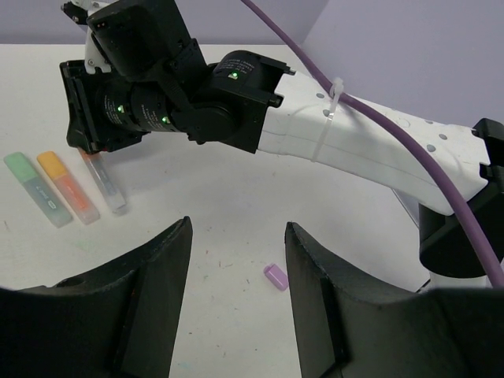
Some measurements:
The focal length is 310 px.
Input: Left or right: which direction should I push the orange pen at (57, 171) to widen its gap from the photo's centre line?
Options: left | right
Output: left
Input: After a horizontal flip of this photo, the green pen at (16, 161) would be on which side of the gripper: left or right?
Options: right | left
Output: right
Input: Suppose the arm on whichever side of the frame is closer handles the orange pen at (57, 171). Is that the left-side arm?
Options: yes | no
Output: yes
